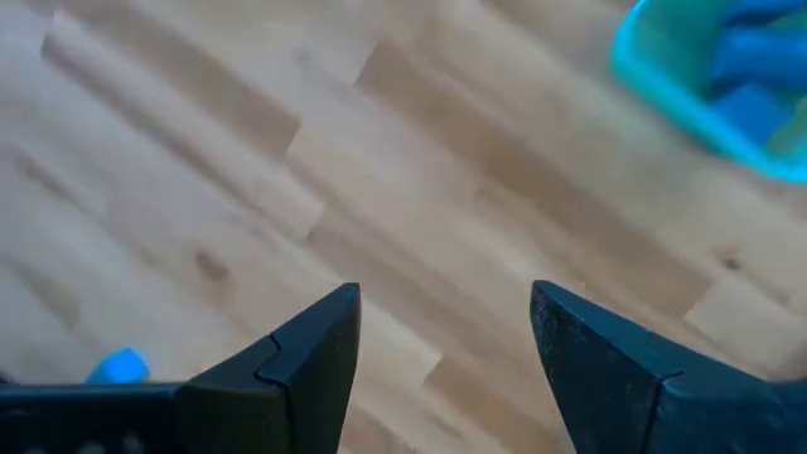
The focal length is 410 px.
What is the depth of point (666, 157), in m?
0.27
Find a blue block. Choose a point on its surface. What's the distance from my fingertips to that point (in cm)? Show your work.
Where the fingertips would meet: at (449, 298), depth: about 10.9 cm
Blue block: at (749, 107), depth: about 23.1 cm
Forward = object depth - fingertip depth = 23.1 - 10.9 = 12.2 cm
Right of the fingertips: about 18.3 cm
Down from the fingertips: about -8.8 cm
Total distance = sqrt(forward^2 + right^2 + down^2) = sqrt(12.2^2 + 18.3^2 + (-8.8)^2) = 23.7 cm
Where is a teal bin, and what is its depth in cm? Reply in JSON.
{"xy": [671, 29], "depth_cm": 25.8}
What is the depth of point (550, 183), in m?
0.29
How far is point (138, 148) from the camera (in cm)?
34.5
